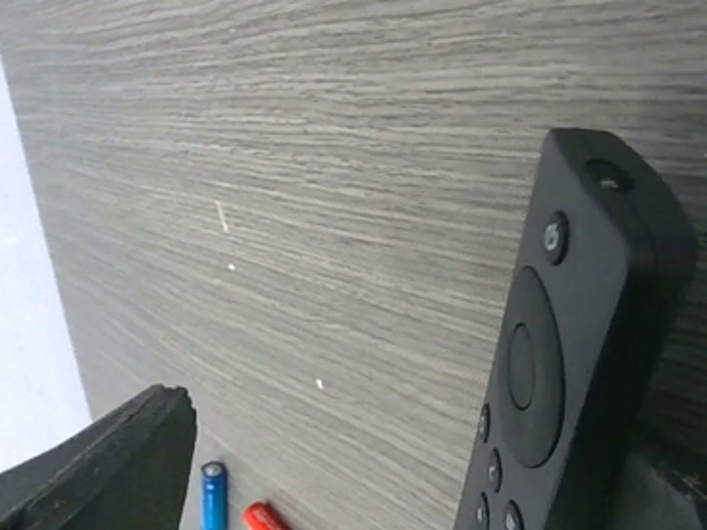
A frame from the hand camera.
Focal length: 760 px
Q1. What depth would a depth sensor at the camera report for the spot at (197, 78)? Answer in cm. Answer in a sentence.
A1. From the viewpoint of this photo, the spot at (197, 78) is 25.0 centimeters away.

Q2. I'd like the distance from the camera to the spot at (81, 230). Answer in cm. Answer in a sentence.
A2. The range from the camera to the spot at (81, 230) is 40.2 centimeters.

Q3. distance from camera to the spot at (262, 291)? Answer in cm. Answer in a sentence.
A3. The spot at (262, 291) has a depth from the camera of 25.1 centimeters.

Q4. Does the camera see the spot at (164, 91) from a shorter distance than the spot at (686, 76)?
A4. No.

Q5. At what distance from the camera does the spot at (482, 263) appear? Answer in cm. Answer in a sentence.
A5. The spot at (482, 263) lies at roughly 16.2 centimeters from the camera.

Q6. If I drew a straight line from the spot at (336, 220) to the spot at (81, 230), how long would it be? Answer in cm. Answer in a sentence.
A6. The straight-line distance between the spot at (336, 220) and the spot at (81, 230) is 23.9 centimeters.

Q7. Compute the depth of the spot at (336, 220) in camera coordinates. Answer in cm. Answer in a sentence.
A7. In this image, the depth of the spot at (336, 220) is roughly 20.6 centimeters.

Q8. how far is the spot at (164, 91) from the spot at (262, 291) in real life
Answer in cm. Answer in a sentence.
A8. The spot at (262, 291) and the spot at (164, 91) sit about 8.2 centimeters from each other.

